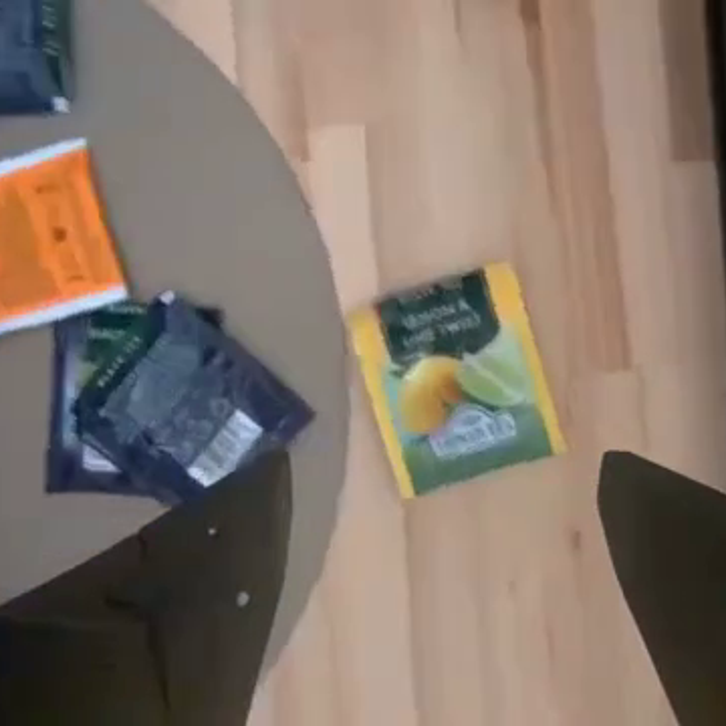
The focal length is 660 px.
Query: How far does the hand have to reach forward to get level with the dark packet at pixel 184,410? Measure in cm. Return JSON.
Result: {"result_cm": 13.0}
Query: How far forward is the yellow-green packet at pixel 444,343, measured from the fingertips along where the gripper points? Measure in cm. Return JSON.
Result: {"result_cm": 13.9}
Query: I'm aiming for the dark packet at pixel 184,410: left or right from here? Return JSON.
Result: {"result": "left"}
